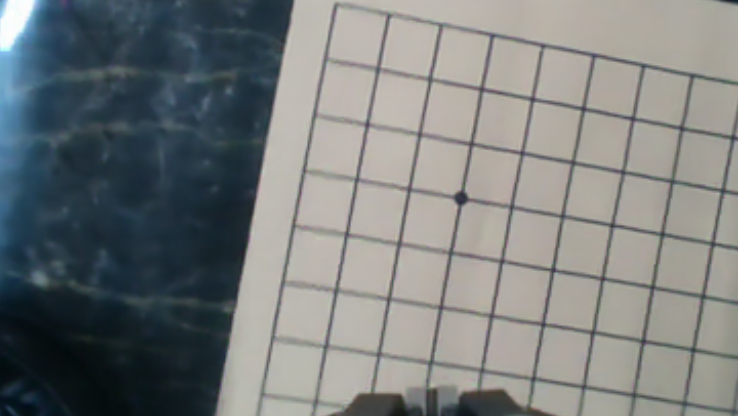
<question>Length of the straight line joining the spot at pixel [296, 322] and the spot at pixel [187, 23]? In centimeters, please.</question>
<answer>The 3D distance between the spot at pixel [296, 322] and the spot at pixel [187, 23] comes to 13cm.</answer>
<question>How far into the scene is the spot at pixel [187, 23], counting from the camera? In centimeters, please.</question>
<answer>The spot at pixel [187, 23] sits 39cm from the camera.</answer>
<question>I need the actual distance from the spot at pixel [585, 146] to the spot at pixel [232, 113], not the on-screen one. In centimeters, please.</question>
<answer>In the real scene, the spot at pixel [585, 146] and the spot at pixel [232, 113] are separated by 15cm, point to point.</answer>
